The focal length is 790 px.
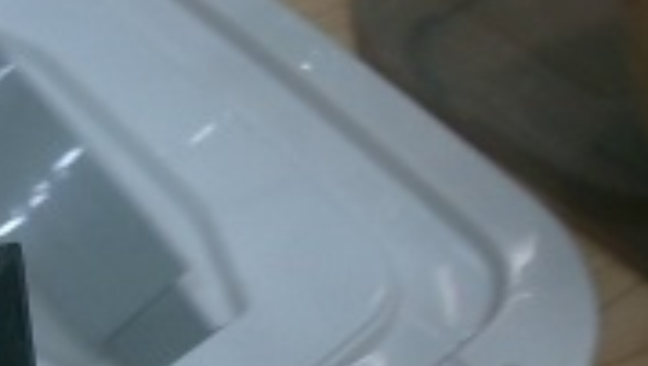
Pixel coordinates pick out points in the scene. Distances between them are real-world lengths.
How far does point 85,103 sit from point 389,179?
0.275ft

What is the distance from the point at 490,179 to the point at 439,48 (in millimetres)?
56

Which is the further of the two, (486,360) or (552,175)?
(552,175)

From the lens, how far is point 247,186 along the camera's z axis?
195mm

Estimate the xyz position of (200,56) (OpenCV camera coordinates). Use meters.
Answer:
(-0.034, -0.035, 0.224)

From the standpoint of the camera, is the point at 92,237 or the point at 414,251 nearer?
the point at 92,237

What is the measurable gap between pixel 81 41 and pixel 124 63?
1.6cm

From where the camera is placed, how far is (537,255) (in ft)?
0.570

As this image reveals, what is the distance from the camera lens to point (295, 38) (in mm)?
219

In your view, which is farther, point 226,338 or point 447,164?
point 447,164

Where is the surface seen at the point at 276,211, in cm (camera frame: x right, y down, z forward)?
(-1.1, 0.7, 19.1)

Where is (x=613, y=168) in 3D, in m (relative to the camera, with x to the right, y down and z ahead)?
(0.073, -0.003, 0.198)

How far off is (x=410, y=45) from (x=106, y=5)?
9.1cm

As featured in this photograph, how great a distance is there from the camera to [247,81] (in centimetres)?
21.9

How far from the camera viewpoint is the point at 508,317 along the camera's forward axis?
6.51 inches

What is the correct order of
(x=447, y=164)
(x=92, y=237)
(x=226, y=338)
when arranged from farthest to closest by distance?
(x=447, y=164) → (x=226, y=338) → (x=92, y=237)

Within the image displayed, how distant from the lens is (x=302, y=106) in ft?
0.698

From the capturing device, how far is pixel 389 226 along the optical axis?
18.8 centimetres

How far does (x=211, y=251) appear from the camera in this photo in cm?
18.3

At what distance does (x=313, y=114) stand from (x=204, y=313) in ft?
0.218

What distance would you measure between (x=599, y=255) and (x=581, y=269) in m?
0.017

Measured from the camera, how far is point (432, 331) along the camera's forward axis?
17.0 cm

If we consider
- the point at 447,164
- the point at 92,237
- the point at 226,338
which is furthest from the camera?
the point at 447,164
